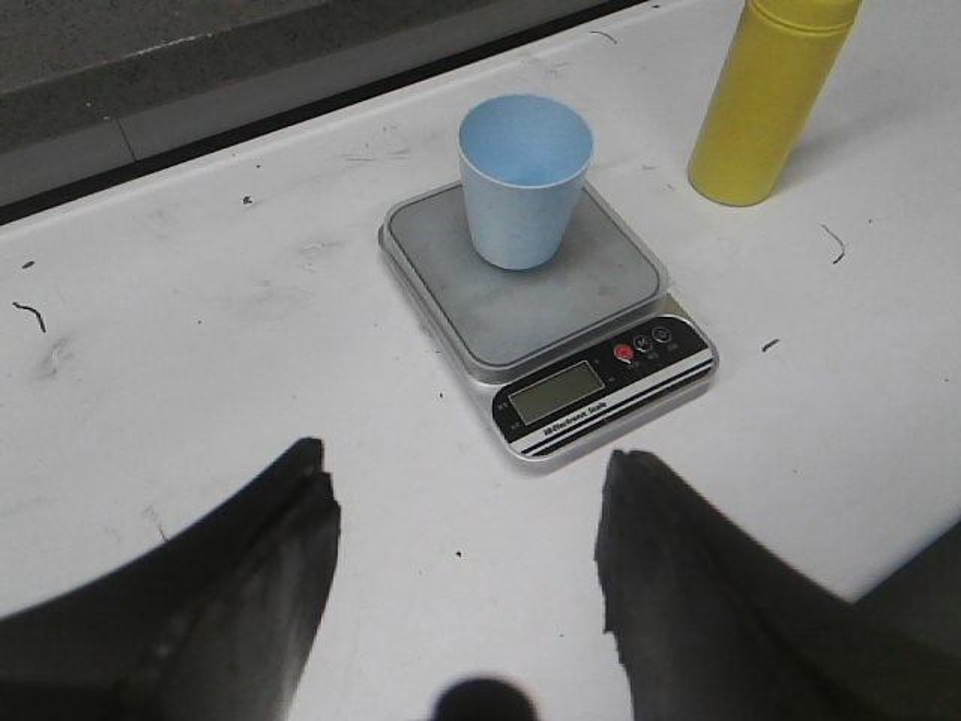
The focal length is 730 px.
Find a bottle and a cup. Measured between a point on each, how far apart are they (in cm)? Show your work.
Bottle: pixel (786, 45), depth ≈ 43.6 cm
Cup: pixel (526, 143), depth ≈ 43.5 cm
Difference in the image plane ≈ 16.3 cm
Depth difference = 43.6 − 43.5 = 0.1 cm
Straight-line distance = √(difference in the image plane² + depth difference²) = √(16.3² + 0.1²) = 16.3 cm
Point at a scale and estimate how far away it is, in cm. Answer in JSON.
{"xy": [575, 349], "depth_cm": 43.8}
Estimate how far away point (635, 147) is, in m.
0.580
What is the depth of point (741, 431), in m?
0.435
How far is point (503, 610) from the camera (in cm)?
37.2
